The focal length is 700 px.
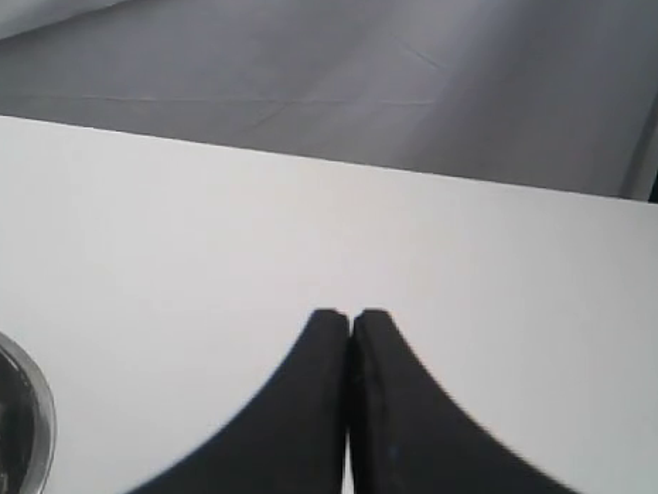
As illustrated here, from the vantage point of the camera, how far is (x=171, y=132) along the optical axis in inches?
50.19

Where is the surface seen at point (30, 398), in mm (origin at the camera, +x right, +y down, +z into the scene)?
(-144, 73, 349)

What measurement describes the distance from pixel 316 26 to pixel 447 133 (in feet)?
0.974

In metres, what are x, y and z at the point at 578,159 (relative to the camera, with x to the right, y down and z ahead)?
(0.439, -0.155, 1.218)

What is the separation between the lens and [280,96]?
1.228 meters

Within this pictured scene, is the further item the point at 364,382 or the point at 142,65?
the point at 142,65

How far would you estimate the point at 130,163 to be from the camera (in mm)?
649

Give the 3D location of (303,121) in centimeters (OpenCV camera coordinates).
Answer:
(-4.6, -22.8, 124.8)

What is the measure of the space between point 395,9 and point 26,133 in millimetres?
665

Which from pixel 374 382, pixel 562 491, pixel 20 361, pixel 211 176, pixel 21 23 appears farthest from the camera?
pixel 21 23

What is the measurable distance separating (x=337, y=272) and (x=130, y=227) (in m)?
0.168

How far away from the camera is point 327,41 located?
116.9 centimetres

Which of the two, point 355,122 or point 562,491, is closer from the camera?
point 562,491

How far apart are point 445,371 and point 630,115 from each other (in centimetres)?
89.8

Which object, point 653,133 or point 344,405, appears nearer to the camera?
point 344,405

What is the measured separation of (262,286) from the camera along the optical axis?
50.4cm

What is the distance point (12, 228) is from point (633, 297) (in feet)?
1.561

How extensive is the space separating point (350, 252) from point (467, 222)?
12.8cm

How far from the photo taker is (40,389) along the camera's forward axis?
350 mm

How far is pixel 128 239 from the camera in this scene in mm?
538

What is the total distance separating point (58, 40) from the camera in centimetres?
119.9

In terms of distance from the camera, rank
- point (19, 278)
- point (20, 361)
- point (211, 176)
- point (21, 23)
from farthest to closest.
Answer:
point (21, 23) → point (211, 176) → point (19, 278) → point (20, 361)

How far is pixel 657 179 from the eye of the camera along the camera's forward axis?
3.716ft
